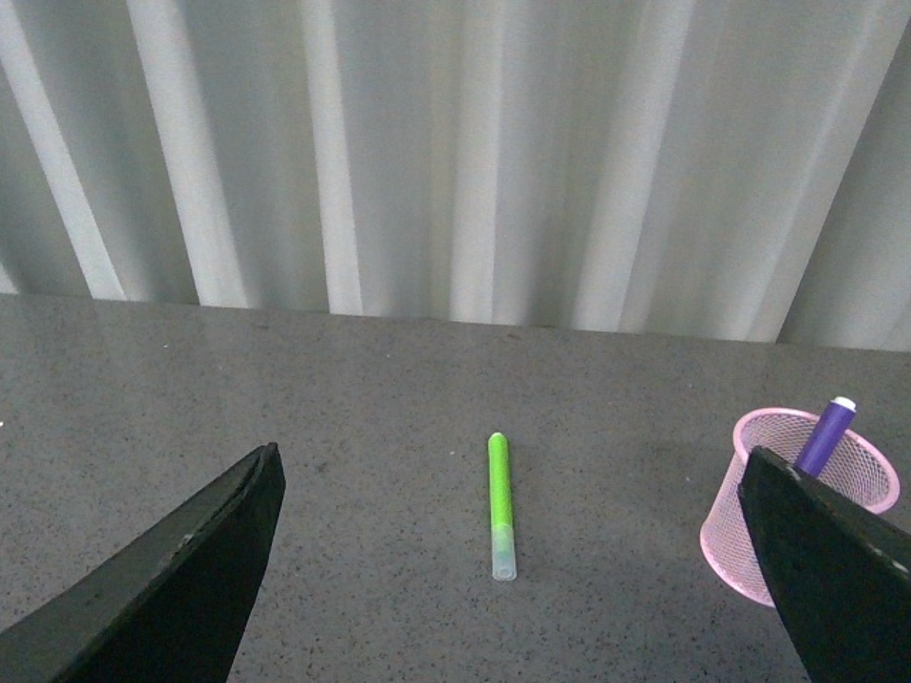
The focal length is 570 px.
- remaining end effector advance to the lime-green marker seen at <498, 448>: 28.6 cm.
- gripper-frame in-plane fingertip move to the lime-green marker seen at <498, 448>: Right: 2.7 cm; down: 23.4 cm.
